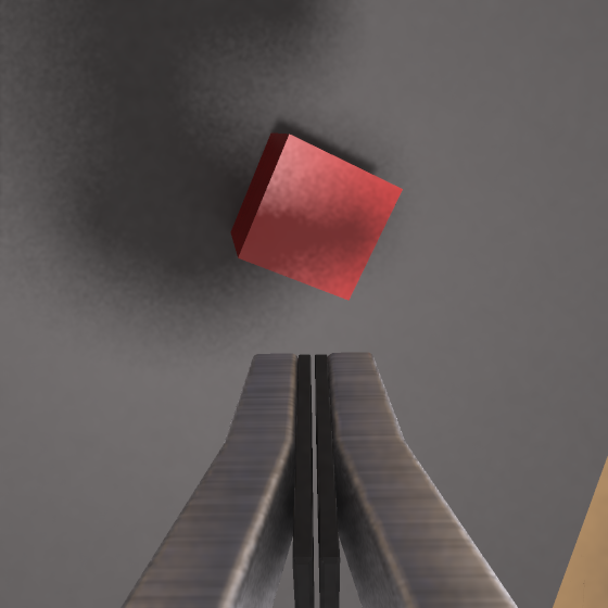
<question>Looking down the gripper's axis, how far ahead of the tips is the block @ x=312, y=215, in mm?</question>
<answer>113 millimetres</answer>
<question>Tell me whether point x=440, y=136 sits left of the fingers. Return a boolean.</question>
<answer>false</answer>
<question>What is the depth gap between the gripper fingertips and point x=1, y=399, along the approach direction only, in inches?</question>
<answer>4.7 inches</answer>
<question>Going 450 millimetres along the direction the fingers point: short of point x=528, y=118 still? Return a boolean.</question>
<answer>false</answer>
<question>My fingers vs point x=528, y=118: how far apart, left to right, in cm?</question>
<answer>right 11.3 centimetres</answer>
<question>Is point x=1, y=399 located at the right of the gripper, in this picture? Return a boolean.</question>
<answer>false</answer>
